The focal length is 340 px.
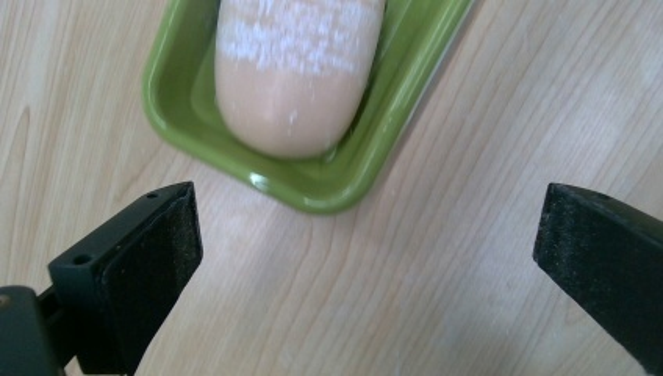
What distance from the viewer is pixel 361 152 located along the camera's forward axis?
0.119 metres

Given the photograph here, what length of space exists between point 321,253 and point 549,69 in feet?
0.417

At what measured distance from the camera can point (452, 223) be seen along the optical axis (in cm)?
15.5

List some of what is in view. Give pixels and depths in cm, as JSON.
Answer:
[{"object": "dish", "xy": [235, 148], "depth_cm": 12.8}, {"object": "soap bar", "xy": [294, 71], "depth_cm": 11.2}]

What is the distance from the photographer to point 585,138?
0.142m

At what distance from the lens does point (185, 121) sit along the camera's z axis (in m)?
0.128

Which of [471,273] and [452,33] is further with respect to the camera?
[471,273]

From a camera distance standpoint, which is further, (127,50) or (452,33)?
(127,50)

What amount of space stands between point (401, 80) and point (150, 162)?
122 mm

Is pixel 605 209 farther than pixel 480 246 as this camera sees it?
No

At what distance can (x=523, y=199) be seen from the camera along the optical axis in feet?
0.491

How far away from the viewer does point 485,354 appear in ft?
0.551

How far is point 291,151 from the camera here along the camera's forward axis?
124 mm

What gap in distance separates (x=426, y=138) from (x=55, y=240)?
0.633 feet

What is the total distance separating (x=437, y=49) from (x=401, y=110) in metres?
0.022

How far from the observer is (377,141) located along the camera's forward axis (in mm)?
116

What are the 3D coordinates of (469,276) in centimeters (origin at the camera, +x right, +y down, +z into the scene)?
(6.5, 4.2, 16.0)

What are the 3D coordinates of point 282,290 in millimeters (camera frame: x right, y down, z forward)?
(-25, 52, 173)
